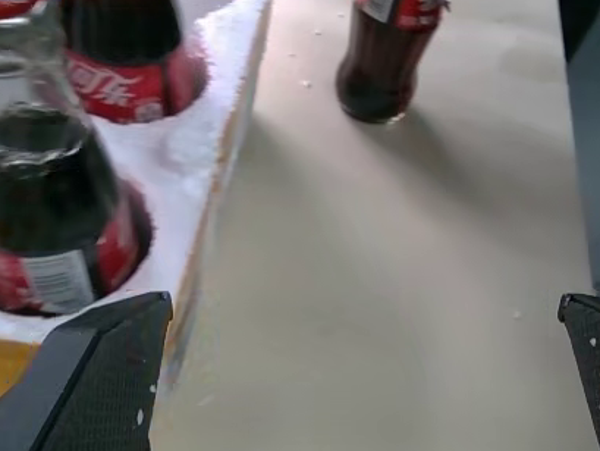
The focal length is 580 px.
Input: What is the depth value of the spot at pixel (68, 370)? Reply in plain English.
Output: From where the picture was taken, the spot at pixel (68, 370) is about 6.8 cm away.
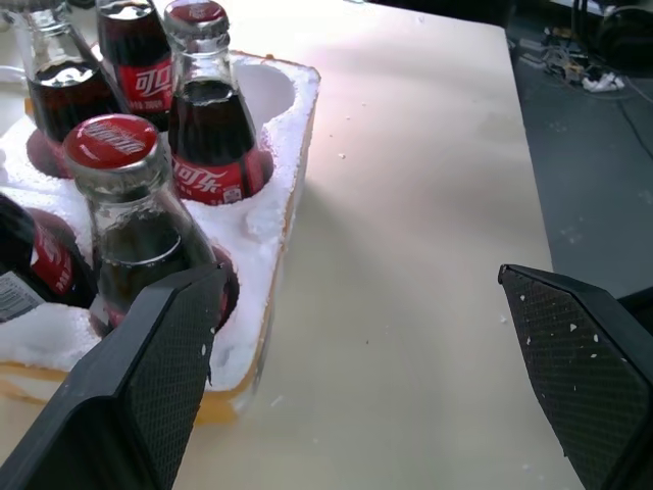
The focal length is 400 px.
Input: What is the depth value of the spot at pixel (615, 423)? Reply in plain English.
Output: From where the picture was taken, the spot at pixel (615, 423) is about 6.3 cm away.
